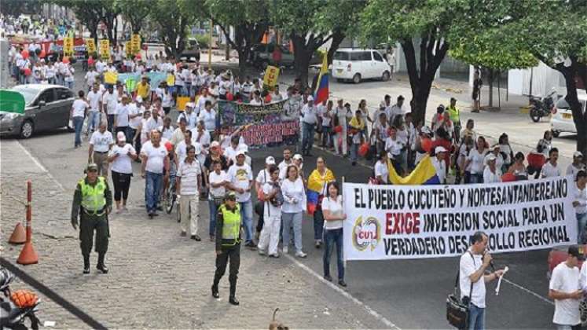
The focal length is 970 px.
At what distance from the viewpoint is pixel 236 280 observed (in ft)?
42.1

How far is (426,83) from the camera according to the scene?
23.1 m

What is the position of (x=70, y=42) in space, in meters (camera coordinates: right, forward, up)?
(-10.16, 43.97, 5.60)

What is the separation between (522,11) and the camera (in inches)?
566

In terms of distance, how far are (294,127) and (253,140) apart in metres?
1.59

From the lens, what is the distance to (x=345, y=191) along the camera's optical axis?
13219 millimetres

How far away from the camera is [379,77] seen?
46.0 m

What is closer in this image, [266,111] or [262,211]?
[262,211]

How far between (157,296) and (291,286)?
1878 mm

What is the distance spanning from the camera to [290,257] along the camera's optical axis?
1473cm

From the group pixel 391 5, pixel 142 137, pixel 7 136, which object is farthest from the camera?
pixel 7 136

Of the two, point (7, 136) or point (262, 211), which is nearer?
point (262, 211)

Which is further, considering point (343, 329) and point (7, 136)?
point (7, 136)

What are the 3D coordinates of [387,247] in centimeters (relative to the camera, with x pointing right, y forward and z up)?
(129, 1330, -113)

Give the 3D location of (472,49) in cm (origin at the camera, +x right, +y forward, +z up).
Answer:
(273, 1470, 175)

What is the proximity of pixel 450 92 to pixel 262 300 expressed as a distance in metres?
30.9

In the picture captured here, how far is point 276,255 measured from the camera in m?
14.7

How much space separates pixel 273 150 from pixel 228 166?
20.6 ft

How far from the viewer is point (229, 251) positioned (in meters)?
12.3

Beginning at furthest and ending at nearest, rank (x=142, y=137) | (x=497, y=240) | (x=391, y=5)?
(x=142, y=137)
(x=391, y=5)
(x=497, y=240)

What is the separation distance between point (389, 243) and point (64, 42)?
115ft

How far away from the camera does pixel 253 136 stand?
22.3 metres

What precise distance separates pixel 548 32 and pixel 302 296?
508 centimetres
